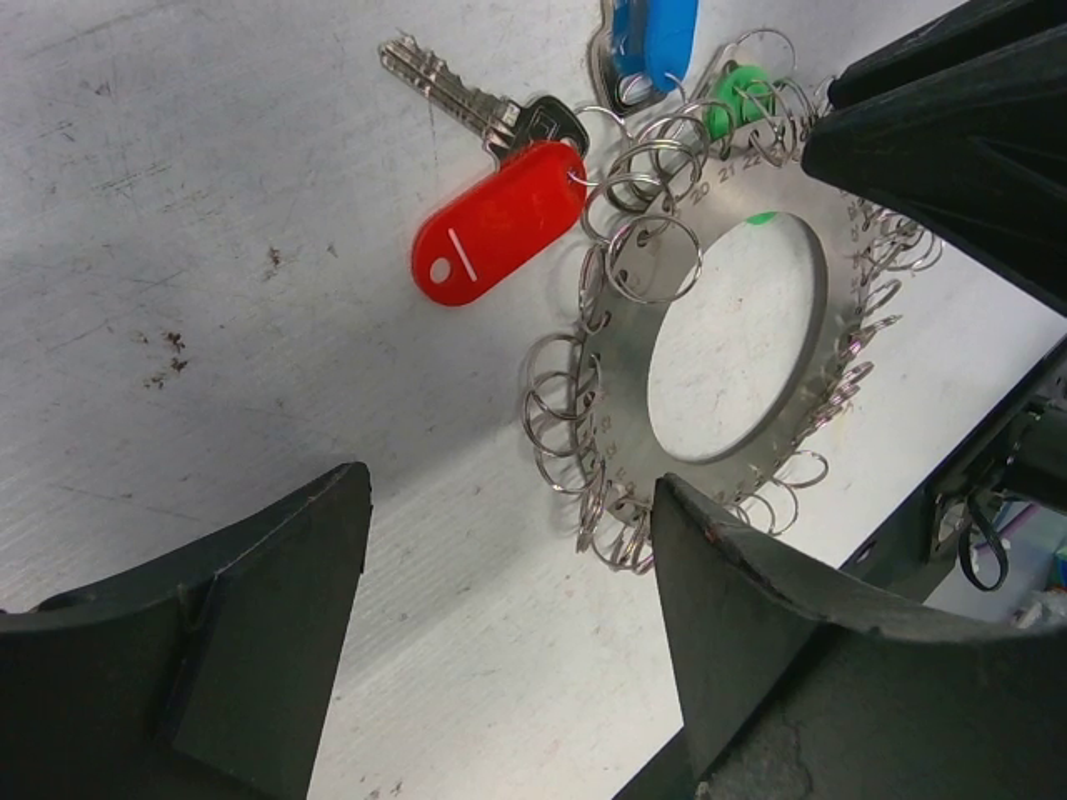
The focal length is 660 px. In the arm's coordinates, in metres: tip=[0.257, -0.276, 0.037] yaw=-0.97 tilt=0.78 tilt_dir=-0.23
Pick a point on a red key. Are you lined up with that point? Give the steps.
Red key: at (524, 207)
Where the gripper would land, going straight down: (458, 446)
Offset right in the image ≈ 0.016 m
Offset up in the image ≈ 0.058 m
Image right, in the arm's axes = (cos(yaw), sin(yaw)) = (cos(-0.97), sin(-0.97)) = (0.565, -0.825)
Image up, in the arm's axes = (-sin(yaw), cos(yaw)) = (0.825, 0.565)
Move = offset right × image right + offset up × image up = 0.016 × (0.565, -0.825) + 0.058 × (0.825, 0.565) = (0.057, 0.020) m
Target = tip + move = (0.257, -0.276) + (0.057, 0.020) = (0.314, -0.256) m
Distance to move = √(0.057² + 0.020²) = 0.060 m
Lined up (within 0.02 m)? 0.060 ≥ 0.02, so no
